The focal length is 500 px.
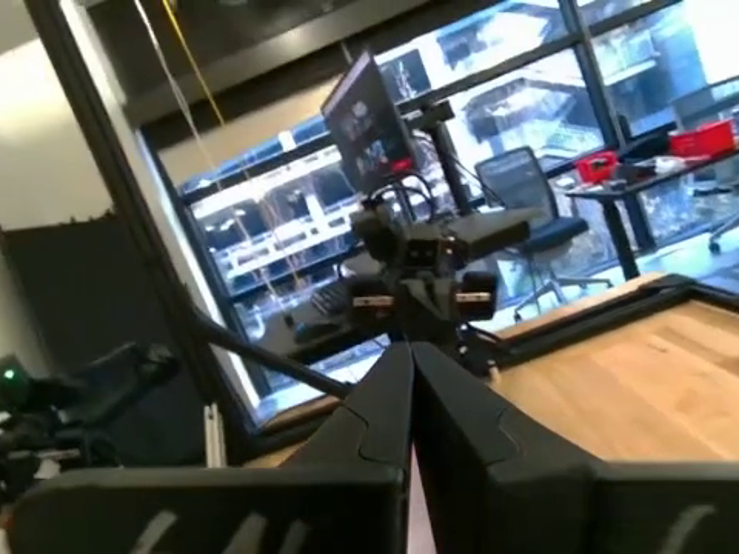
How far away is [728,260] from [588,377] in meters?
3.466

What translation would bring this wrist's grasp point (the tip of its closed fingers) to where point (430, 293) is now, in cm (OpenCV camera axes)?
(6.2, 0.0, 48.7)

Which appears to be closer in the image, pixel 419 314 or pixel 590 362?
pixel 419 314

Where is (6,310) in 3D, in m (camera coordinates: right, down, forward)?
(-2.016, 0.184, 2.731)

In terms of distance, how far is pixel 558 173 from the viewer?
143.98 inches

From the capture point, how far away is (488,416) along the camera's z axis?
72mm

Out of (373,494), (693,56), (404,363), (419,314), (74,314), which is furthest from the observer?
(693,56)

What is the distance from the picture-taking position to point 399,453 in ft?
0.204

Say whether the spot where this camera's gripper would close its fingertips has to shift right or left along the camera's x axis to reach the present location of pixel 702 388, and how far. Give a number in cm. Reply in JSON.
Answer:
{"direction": "right", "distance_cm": 35.0}

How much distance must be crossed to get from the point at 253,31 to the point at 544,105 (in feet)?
7.155

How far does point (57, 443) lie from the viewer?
71.7 cm

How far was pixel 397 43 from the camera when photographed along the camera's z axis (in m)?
3.670

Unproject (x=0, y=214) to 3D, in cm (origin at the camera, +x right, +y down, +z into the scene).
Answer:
(-219.7, -37.2, 292.7)

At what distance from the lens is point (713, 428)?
18.52 inches

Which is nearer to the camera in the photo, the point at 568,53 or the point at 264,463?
the point at 264,463

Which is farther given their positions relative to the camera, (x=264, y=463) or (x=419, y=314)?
(x=264, y=463)

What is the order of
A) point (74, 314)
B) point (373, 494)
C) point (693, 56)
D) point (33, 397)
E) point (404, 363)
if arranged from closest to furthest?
1. point (373, 494)
2. point (404, 363)
3. point (33, 397)
4. point (74, 314)
5. point (693, 56)

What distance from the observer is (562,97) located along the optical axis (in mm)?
3583

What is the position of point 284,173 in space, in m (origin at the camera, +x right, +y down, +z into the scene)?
(-0.647, -0.786, 3.779)

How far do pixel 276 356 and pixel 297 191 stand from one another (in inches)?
121.58

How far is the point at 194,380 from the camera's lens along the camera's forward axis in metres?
0.788

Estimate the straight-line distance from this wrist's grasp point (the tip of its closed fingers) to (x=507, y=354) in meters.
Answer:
0.720

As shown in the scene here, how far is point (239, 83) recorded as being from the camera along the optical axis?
3.730 metres

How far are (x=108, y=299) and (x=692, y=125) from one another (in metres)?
3.934

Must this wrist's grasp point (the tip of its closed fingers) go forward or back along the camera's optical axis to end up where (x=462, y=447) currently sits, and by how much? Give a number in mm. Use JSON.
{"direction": "back", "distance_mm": 42}

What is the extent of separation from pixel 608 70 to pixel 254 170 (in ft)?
8.778

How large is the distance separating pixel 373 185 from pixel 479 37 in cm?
264.6
